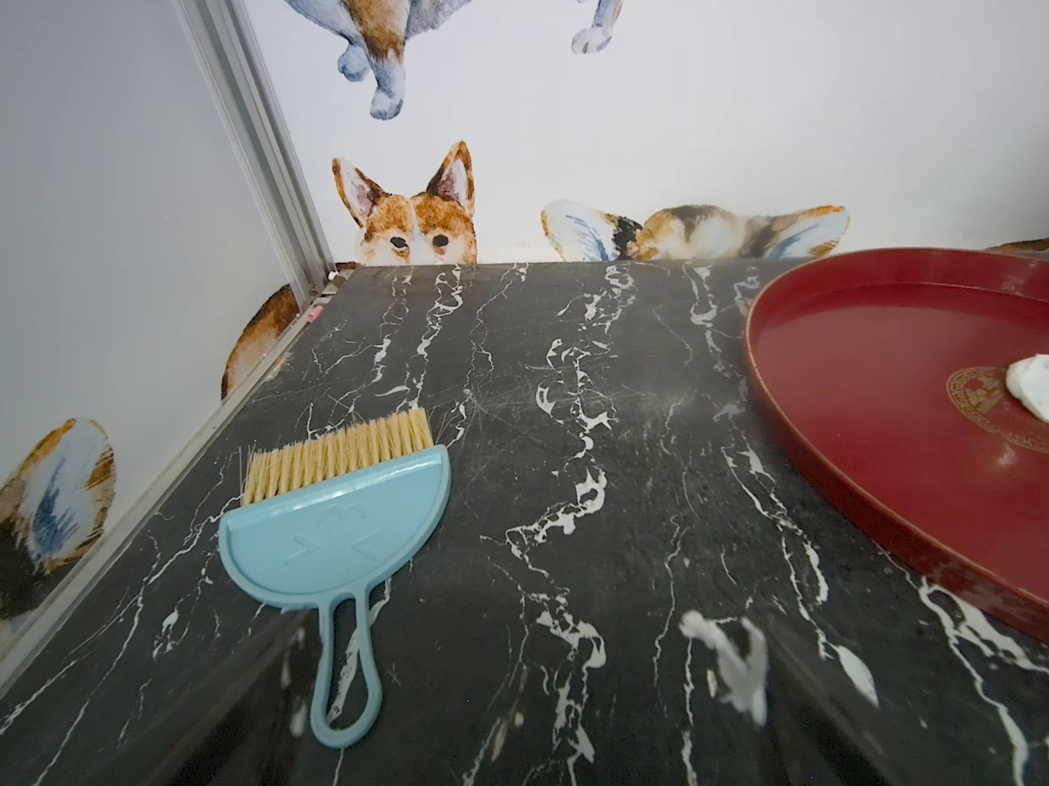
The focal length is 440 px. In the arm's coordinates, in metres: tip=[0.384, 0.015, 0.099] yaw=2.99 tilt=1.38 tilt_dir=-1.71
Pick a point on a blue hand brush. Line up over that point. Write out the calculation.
Blue hand brush: pixel (335, 524)
Going straight down, the gripper lands at: (545, 762)
Error right in the image ≈ -0.102 m
Error up in the image ≈ 0.089 m
Image right, in the arm's axes = (cos(yaw), sin(yaw)) = (cos(2.99), sin(2.99)) = (-0.989, 0.151)
Image up, in the arm's axes = (-sin(yaw), cos(yaw)) = (-0.151, -0.989)
Move = error right × image right + error up × image up = -0.102 × (-0.989, 0.151) + 0.089 × (-0.151, -0.989) = (0.087, -0.103) m
New position = tip + move = (0.384, 0.015) + (0.087, -0.103) = (0.471, -0.088) m
Distance to move = √(0.087² + (-0.103)²) = 0.135 m
Lined up before the move (within 0.02 m)? 0.135 ≥ 0.02, so no
